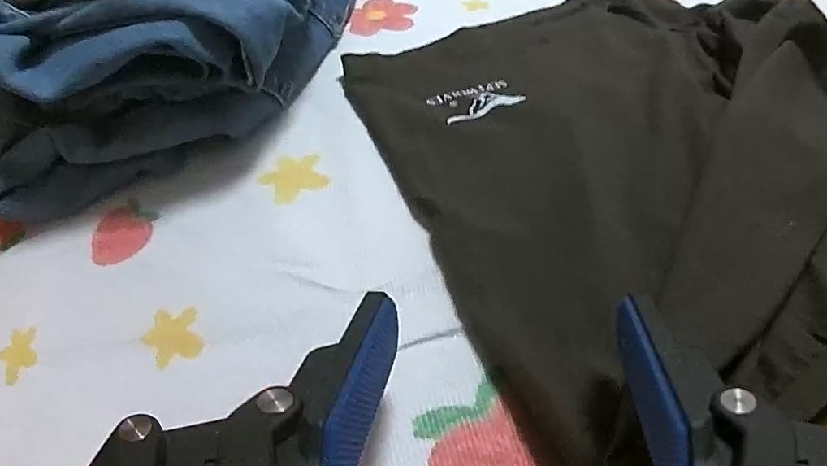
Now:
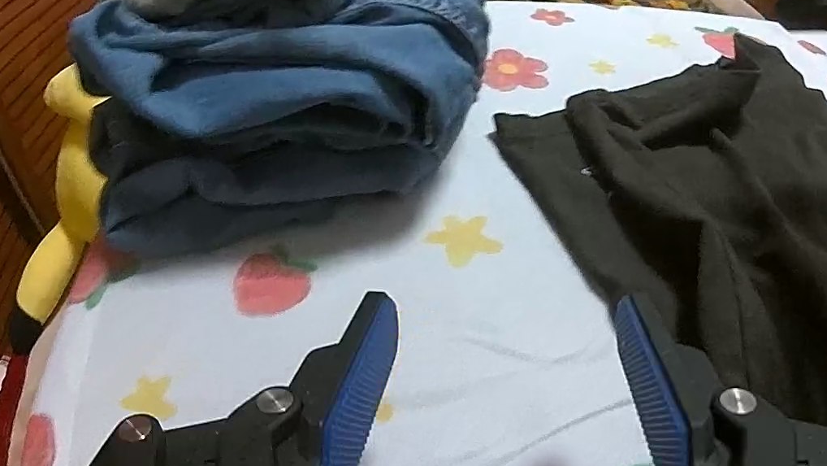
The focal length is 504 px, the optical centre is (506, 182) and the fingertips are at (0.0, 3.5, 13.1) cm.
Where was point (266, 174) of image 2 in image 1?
[120, 132]
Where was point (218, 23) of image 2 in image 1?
[78, 0]
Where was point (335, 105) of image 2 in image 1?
[155, 55]
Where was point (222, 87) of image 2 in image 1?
[70, 55]
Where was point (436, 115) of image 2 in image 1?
[251, 53]
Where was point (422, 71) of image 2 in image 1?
[231, 12]
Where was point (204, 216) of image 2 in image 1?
[70, 179]
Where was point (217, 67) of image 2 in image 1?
[72, 39]
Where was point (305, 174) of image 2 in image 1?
[150, 128]
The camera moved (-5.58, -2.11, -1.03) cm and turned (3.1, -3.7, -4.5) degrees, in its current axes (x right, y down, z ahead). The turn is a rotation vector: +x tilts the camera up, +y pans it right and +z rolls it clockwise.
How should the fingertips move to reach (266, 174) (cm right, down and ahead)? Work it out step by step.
Match in image 1: (120, 132)
Lens distortion: too large to triangulate
Estimated depth: about 18.7 cm
Right of the camera: about -9.7 cm
Down from the camera: about -0.3 cm
From the fingertips = (right, down, depth) - fingertips = (-9.7, -0.3, 18.7) - (0.0, 3.5, 13.1) = (-9.7, -3.8, 5.6) cm
Would the fingertips close on that exact spot? no
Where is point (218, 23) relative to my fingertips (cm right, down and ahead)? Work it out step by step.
Match in image 1: (78, 0)
Lens distortion: too large to triangulate
Estimated depth: about 18.0 cm
Right of the camera: about -12.2 cm
Down from the camera: about -6.7 cm
From the fingertips = (right, down, depth) - fingertips = (-12.2, -6.7, 18.0) - (0.0, 3.5, 13.1) = (-12.2, -10.2, 4.9) cm
Would the fingertips close on that exact spot? no
